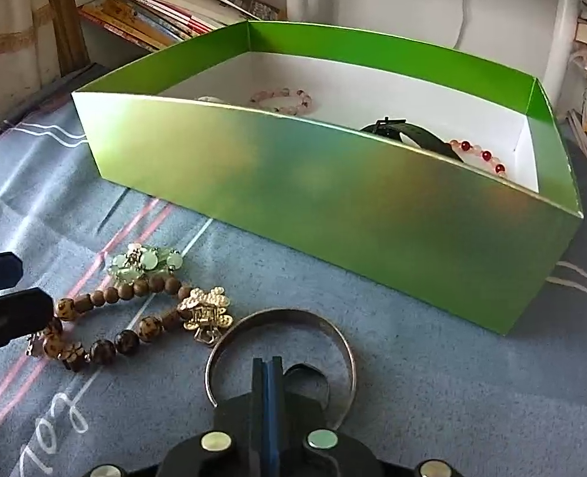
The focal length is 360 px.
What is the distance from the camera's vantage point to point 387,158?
123 mm

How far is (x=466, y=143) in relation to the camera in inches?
10.11

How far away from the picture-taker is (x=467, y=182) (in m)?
0.11

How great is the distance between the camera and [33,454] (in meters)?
0.10

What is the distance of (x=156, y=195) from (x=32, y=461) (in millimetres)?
168

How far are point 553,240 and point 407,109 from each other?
21.2 cm

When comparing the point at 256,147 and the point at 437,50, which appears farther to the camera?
the point at 437,50

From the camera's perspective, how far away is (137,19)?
16.26 inches

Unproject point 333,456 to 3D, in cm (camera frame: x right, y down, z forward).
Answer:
(1.0, 4.7, 6.9)

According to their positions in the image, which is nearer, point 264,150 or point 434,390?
point 434,390

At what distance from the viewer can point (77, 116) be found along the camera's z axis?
34.0 cm

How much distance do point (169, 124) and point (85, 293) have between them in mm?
97

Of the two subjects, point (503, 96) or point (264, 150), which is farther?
point (503, 96)

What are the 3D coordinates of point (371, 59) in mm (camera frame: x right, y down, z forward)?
(70, -159, 288)

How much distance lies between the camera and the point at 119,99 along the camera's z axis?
17.2 cm

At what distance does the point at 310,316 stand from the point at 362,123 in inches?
8.04

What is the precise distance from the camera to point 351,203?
0.473 ft

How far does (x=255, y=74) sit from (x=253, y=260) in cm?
23.6

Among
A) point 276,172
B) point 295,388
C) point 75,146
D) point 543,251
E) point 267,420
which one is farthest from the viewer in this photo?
point 75,146

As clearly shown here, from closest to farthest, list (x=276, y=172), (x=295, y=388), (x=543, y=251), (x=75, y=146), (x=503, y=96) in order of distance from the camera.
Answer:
(x=543, y=251) < (x=295, y=388) < (x=276, y=172) < (x=503, y=96) < (x=75, y=146)

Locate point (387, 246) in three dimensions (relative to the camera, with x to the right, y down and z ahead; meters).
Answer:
(0.040, 0.003, 0.149)

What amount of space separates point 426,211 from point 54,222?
0.732 feet

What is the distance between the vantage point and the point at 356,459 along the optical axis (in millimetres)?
67
